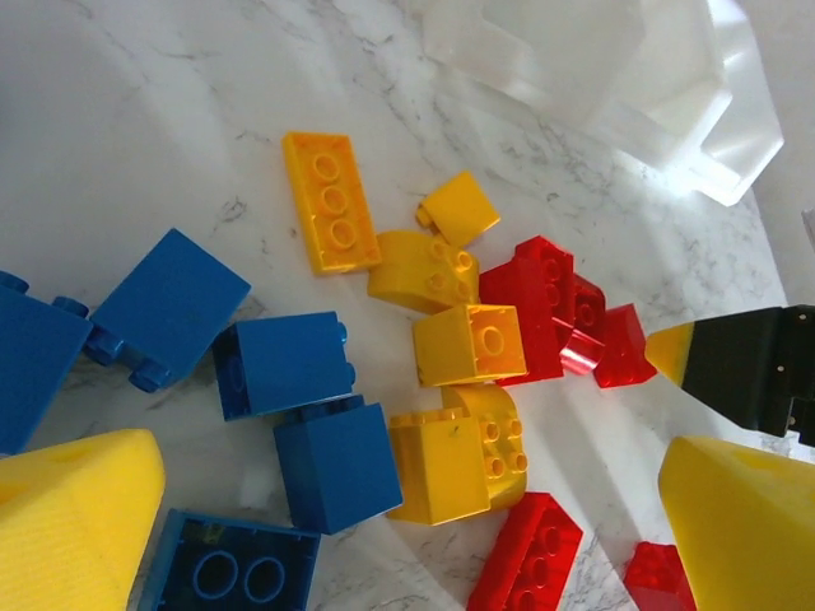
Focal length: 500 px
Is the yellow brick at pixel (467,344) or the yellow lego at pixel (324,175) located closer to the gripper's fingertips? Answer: The yellow brick.
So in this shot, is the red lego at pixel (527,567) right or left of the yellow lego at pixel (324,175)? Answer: Right.
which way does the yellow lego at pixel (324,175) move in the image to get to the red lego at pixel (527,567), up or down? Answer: Down.
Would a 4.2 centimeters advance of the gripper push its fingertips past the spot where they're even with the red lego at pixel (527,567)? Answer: No.
